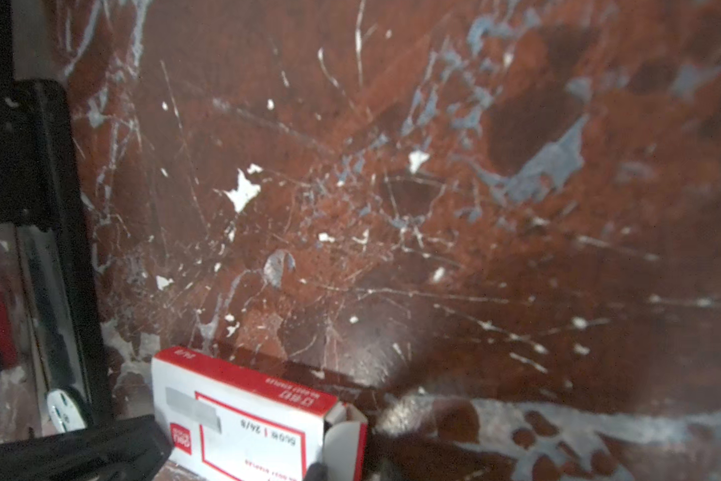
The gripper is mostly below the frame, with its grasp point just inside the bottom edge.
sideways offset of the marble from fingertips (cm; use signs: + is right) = 3.0
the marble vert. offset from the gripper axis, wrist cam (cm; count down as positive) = -6.9
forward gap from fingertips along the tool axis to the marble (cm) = 1.0
